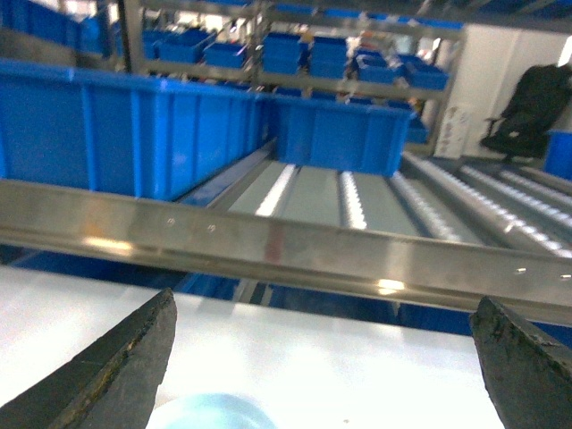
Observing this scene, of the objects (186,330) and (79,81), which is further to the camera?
(186,330)

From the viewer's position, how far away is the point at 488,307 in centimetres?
9.4

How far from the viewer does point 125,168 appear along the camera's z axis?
1.533 ft

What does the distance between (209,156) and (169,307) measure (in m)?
0.595

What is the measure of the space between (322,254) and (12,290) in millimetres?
486

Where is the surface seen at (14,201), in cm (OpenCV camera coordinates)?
(-38.3, -2.7, 49.0)

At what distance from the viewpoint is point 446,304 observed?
0.495 metres

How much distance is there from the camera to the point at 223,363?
476 millimetres

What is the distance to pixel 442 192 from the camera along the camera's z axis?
2.774ft

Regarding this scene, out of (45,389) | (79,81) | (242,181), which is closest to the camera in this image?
(45,389)

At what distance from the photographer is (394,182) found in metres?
0.885

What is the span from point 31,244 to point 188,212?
0.802 ft

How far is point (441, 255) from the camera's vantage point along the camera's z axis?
18.41 inches

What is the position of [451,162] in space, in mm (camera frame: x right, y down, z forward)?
(568, -210, 1260)

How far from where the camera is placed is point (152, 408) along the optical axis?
8.6cm

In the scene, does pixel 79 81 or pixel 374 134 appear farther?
pixel 374 134

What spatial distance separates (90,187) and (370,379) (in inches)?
17.99
